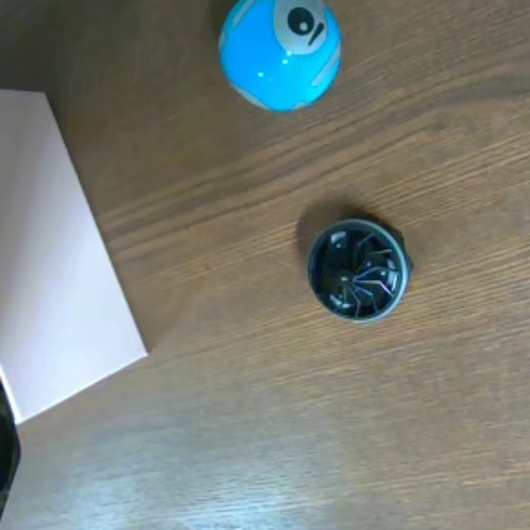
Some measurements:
What's the actual width across the blue ball, in cm?
=> 5.7 centimetres
